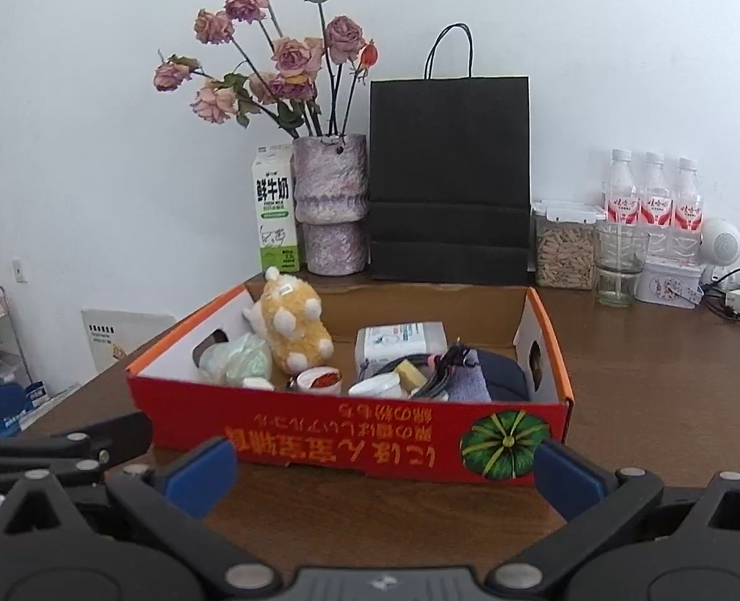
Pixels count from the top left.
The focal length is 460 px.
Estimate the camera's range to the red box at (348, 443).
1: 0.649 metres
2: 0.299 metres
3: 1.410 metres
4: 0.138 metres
2
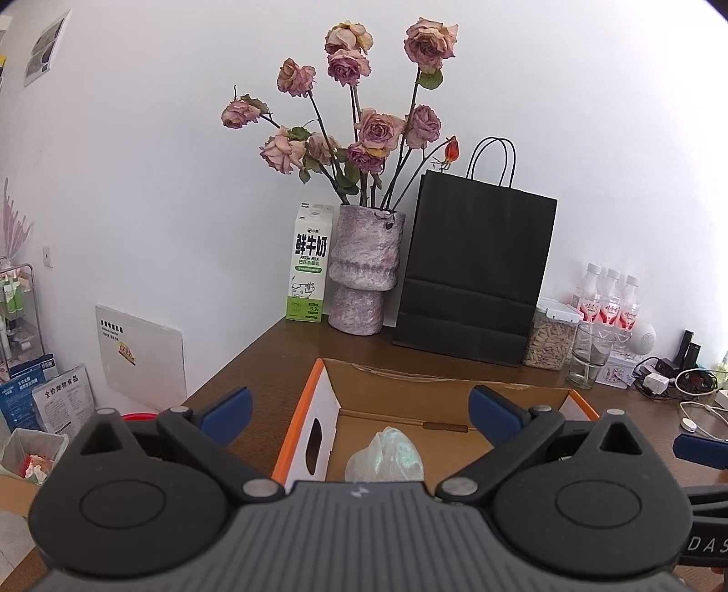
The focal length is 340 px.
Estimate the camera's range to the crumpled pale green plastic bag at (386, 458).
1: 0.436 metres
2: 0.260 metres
2
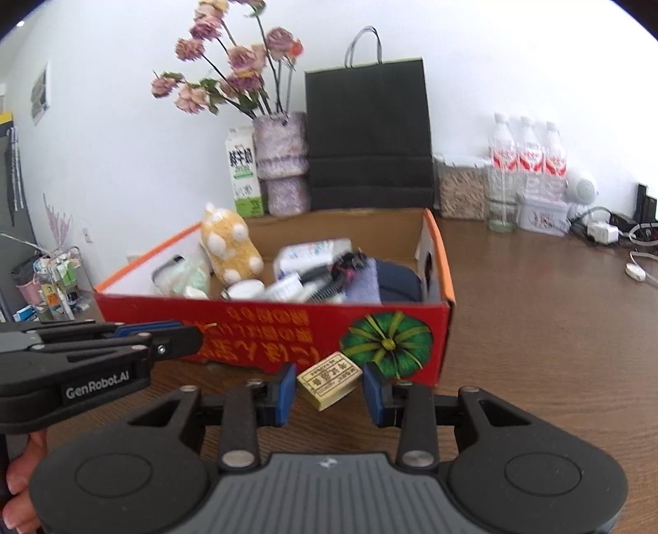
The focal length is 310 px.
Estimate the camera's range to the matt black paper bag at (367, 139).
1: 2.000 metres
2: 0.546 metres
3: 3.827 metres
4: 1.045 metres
2
